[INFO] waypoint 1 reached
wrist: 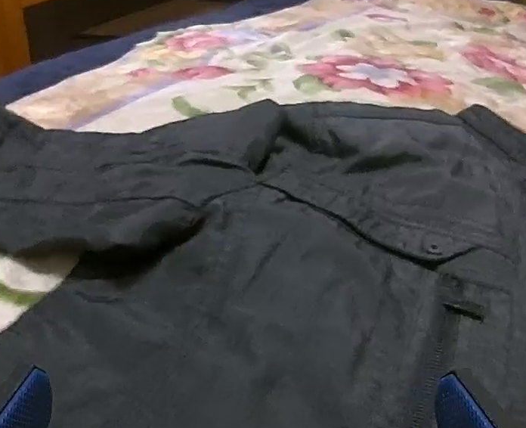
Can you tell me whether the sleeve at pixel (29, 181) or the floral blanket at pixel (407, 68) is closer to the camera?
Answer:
the sleeve
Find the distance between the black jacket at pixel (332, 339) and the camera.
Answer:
8.3 inches
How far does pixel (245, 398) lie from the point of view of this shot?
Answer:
7.4 inches
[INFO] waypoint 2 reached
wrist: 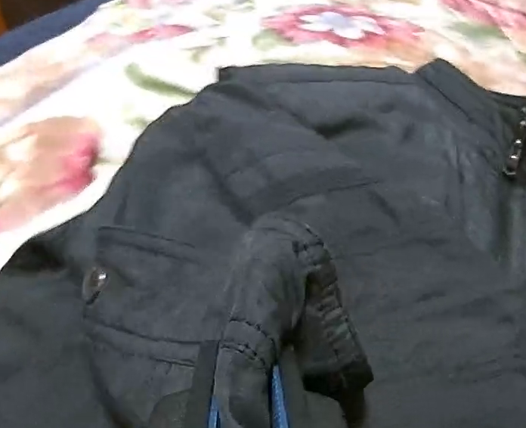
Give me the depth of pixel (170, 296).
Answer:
8.3 inches
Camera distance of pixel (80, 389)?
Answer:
7.8 inches
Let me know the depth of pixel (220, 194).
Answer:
11.1 inches
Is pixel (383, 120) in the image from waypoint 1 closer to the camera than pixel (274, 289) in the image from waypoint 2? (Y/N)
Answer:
N
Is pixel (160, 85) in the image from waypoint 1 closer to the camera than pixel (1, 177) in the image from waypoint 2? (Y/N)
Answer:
N
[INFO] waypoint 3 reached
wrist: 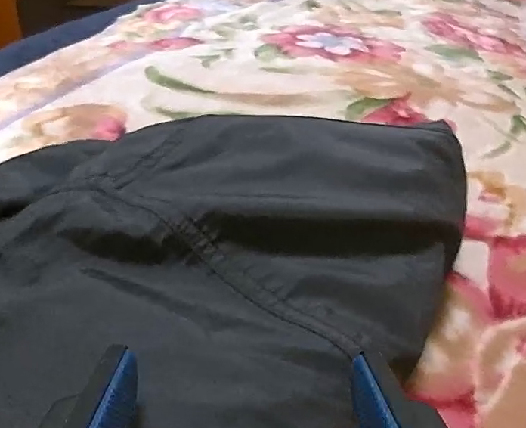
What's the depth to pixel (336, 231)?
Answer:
8.0 inches
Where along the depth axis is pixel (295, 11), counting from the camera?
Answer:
32.5 inches
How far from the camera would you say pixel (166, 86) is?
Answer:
20.9 inches
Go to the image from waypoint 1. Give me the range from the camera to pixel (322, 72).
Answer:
24.4 inches
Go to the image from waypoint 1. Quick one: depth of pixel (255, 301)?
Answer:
8.9 inches
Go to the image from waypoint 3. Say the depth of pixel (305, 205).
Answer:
7.9 inches
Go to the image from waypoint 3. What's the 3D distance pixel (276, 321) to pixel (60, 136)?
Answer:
14.0 inches
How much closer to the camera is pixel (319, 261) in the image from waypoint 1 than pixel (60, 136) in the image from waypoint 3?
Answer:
7.3 inches
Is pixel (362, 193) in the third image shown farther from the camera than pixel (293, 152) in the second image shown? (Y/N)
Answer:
N
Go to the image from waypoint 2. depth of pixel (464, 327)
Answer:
8.5 inches
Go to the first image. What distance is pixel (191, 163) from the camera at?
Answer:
12.3 inches
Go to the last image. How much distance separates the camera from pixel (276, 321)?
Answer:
6.7 inches
